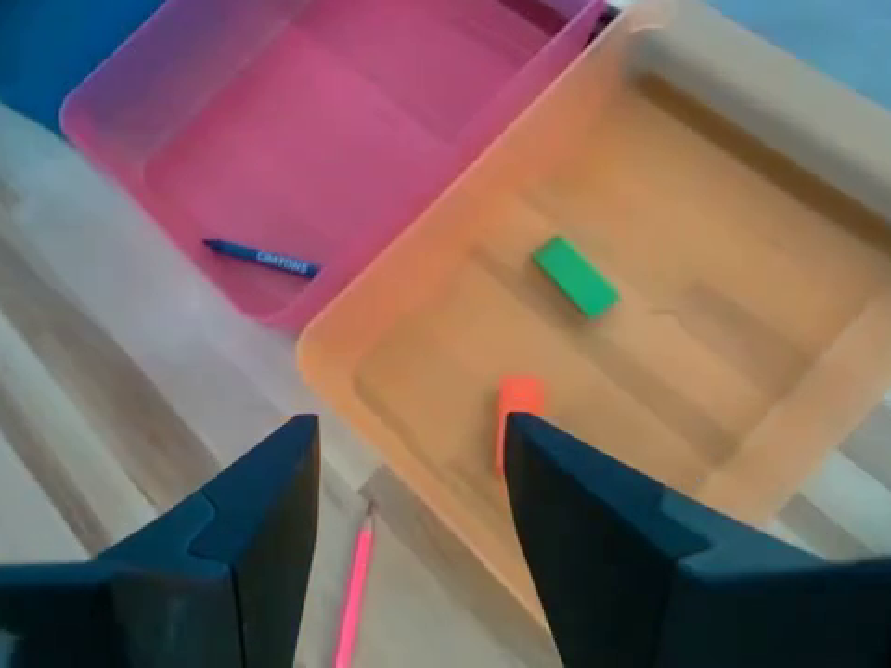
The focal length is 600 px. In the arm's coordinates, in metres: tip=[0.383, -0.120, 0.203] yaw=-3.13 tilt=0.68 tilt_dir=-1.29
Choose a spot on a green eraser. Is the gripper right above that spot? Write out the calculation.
Green eraser: at (587, 288)
Going straight down, the gripper lands at: (469, 488)
Offset right in the image ≈ 0.067 m
Offset up in the image ≈ 0.101 m
Image right, in the arm's axes = (cos(yaw), sin(yaw)) = (cos(-3.13), sin(-3.13)) = (-1.000, -0.012)
Image up, in the arm's axes = (-sin(yaw), cos(yaw)) = (0.012, -1.000)
Move = offset right × image right + offset up × image up = 0.067 × (-1.000, -0.012) + 0.101 × (0.012, -1.000) = (-0.066, -0.102) m
Goal = tip + move = (0.383, -0.120) + (-0.066, -0.102) = (0.317, -0.222) m
Length of the move = √((-0.066)² + (-0.102)²) = 0.121 m
Lined up (within 0.02 m)? 0.121 ≥ 0.02, so no
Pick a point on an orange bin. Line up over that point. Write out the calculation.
Orange bin: at (741, 188)
Going straight down, the gripper lands at: (469, 488)
Offset right in the image ≈ 0.154 m
Offset up in the image ≈ 0.155 m
Image right, in the arm's axes = (cos(yaw), sin(yaw)) = (cos(-3.13), sin(-3.13)) = (-1.000, -0.012)
Image up, in the arm's axes = (-sin(yaw), cos(yaw)) = (0.012, -1.000)
Move = offset right × image right + offset up × image up = 0.154 × (-1.000, -0.012) + 0.155 × (0.012, -1.000) = (-0.152, -0.157) m
Goal = tip + move = (0.383, -0.120) + (-0.152, -0.157) = (0.231, -0.277) m
Length of the move = √((-0.152)² + (-0.157)²) = 0.219 m
Already lined up (within 0.02 m)? 0.219 ≥ 0.02, so no
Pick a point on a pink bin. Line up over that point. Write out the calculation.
Pink bin: at (283, 117)
Going straight down, the gripper lands at: (469, 488)
Offset right in the image ≈ -0.104 m
Offset up in the image ≈ 0.230 m
Image right, in the arm's axes = (cos(yaw), sin(yaw)) = (cos(-3.13), sin(-3.13)) = (-1.000, -0.012)
Image up, in the arm's axes = (-sin(yaw), cos(yaw)) = (0.012, -1.000)
Move = offset right × image right + offset up × image up = -0.104 × (-1.000, -0.012) + 0.230 × (0.012, -1.000) = (0.107, -0.229) m
Goal = tip + move = (0.383, -0.120) + (0.107, -0.229) = (0.490, -0.349) m
Length of the move = √(0.107² + (-0.229)²) = 0.253 m
Already lined up (within 0.02 m)? 0.253 ≥ 0.02, so no
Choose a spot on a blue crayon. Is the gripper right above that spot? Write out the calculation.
Blue crayon: at (283, 262)
Going straight down, the gripper lands at: (469, 488)
Offset right in the image ≈ -0.100 m
Offset up in the image ≈ 0.129 m
Image right, in the arm's axes = (cos(yaw), sin(yaw)) = (cos(-3.13), sin(-3.13)) = (-1.000, -0.012)
Image up, in the arm's axes = (-sin(yaw), cos(yaw)) = (0.012, -1.000)
Move = offset right × image right + offset up × image up = -0.100 × (-1.000, -0.012) + 0.129 × (0.012, -1.000) = (0.102, -0.128) m
Goal = tip + move = (0.383, -0.120) + (0.102, -0.128) = (0.485, -0.248) m
Length of the move = √(0.102² + (-0.128)²) = 0.164 m
Lined up (within 0.02 m)? 0.164 ≥ 0.02, so no
